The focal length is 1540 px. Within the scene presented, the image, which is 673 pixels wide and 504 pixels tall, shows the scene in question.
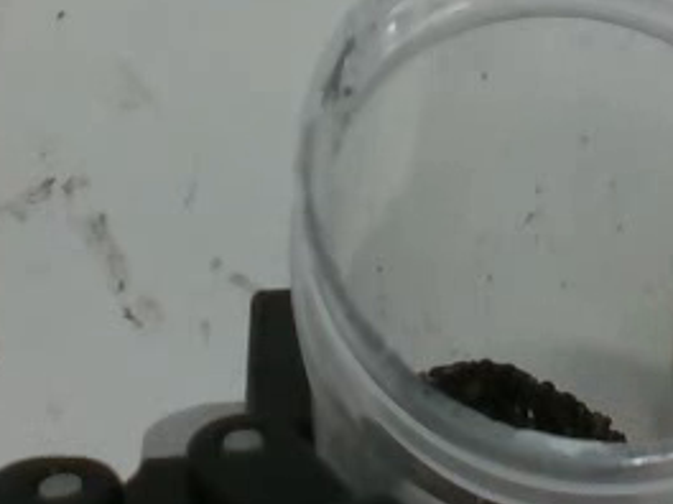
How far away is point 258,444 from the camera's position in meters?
0.144

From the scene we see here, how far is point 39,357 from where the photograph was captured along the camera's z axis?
1.678ft

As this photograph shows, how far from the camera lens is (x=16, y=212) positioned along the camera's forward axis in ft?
1.775

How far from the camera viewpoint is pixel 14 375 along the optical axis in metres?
0.509

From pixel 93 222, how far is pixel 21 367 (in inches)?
2.32

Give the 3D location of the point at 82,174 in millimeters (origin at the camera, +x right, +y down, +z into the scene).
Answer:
(-91, -28, 548)

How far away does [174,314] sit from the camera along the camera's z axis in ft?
1.693

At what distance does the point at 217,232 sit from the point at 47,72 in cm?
10.0

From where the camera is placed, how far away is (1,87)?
22.46 inches

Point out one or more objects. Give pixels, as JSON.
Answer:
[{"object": "jar", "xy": [585, 248]}, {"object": "dark fill", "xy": [528, 400]}]

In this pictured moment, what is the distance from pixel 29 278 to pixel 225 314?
0.231 ft

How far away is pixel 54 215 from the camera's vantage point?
0.539m

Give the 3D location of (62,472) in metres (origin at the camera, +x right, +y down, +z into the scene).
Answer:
(-0.025, 0.020, 0.141)

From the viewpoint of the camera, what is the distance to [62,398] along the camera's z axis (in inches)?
19.81
